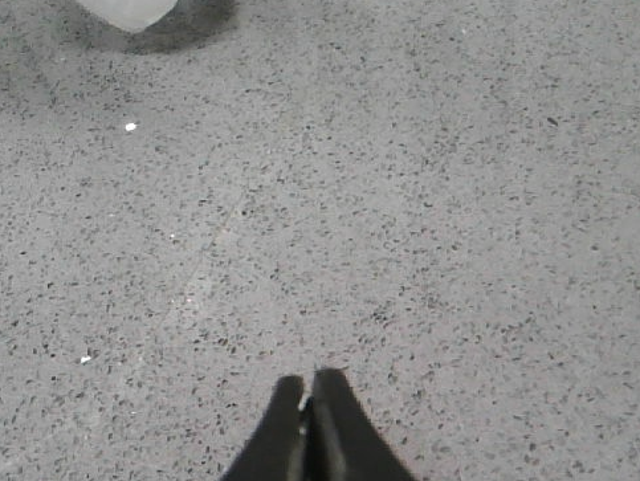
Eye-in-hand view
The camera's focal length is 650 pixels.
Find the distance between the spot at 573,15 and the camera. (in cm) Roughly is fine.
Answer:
Close to 36 centimeters.
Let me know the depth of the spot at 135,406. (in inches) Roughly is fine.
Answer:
10 inches or so.
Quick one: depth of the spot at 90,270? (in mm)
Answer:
289 millimeters.
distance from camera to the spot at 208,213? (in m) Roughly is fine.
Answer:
About 0.30 meters from the camera.
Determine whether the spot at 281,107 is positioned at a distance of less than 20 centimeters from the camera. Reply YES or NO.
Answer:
NO.
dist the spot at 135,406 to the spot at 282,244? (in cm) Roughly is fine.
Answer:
I'd say 9 centimeters.
